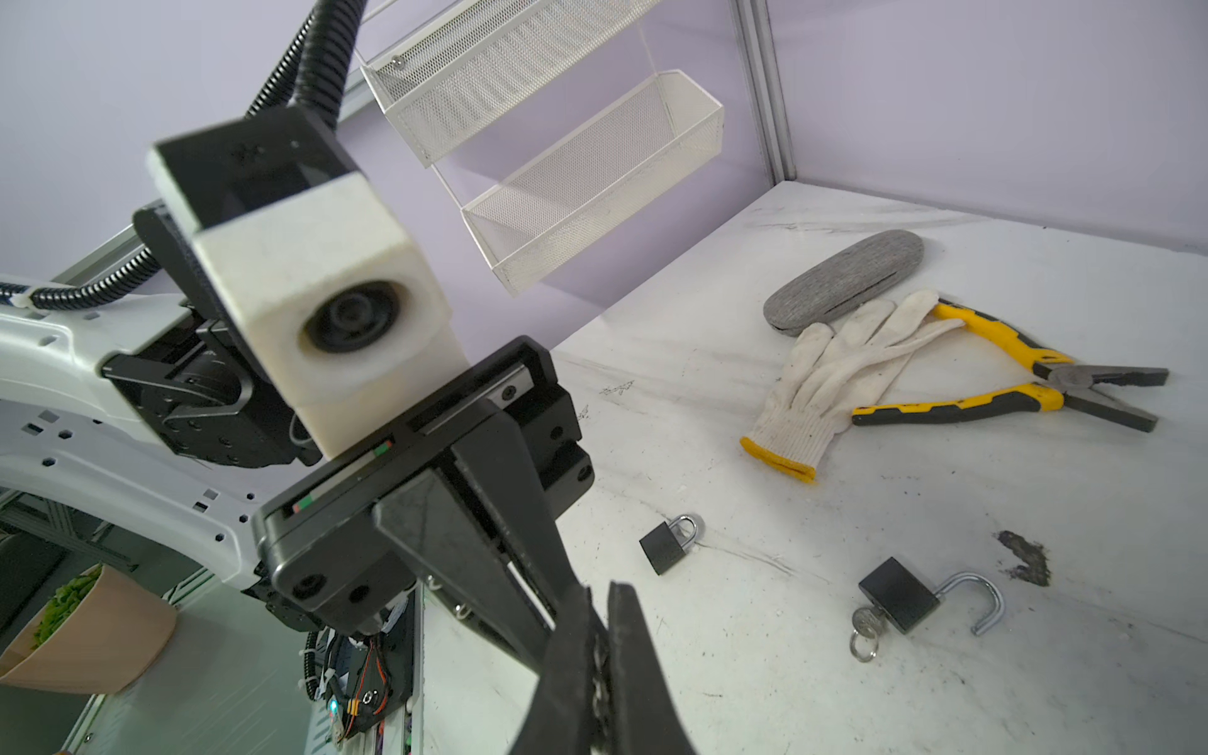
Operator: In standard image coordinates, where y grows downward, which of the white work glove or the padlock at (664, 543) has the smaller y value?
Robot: the white work glove
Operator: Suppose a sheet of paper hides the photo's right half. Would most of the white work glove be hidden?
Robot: yes
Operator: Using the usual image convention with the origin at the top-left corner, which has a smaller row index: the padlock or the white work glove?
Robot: the white work glove
